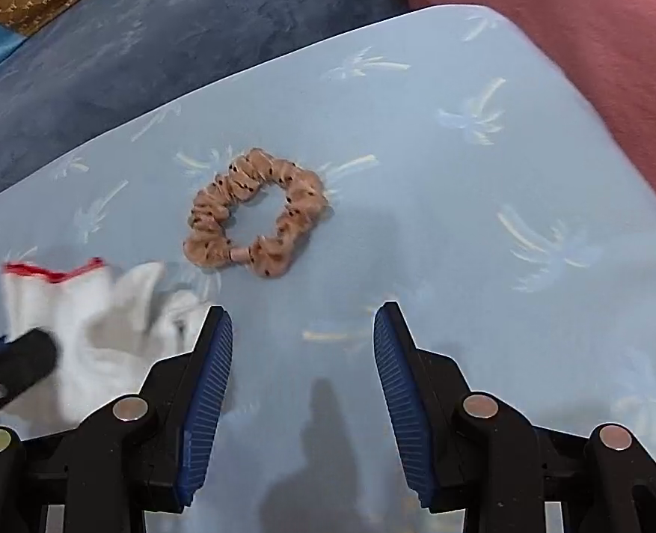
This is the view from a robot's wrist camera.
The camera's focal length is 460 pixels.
1. Say whether the spot at pixel (x=413, y=311) is located less than 41 cm from the camera that shot this. Write 1 for yes and 0 for no.
1
2. How far is the spot at pixel (x=414, y=289) to the spot at pixel (x=527, y=256) (centimetres)? Reply in plain English.
Just about 5.3 cm.
3. 20 cm: is the spot at pixel (x=552, y=518) farther than that from the camera? Write 1 for yes and 0 for no.
0
4. Range to the spot at pixel (x=639, y=396) (centimetres)? Reply in plain English.
Around 14.6 cm.
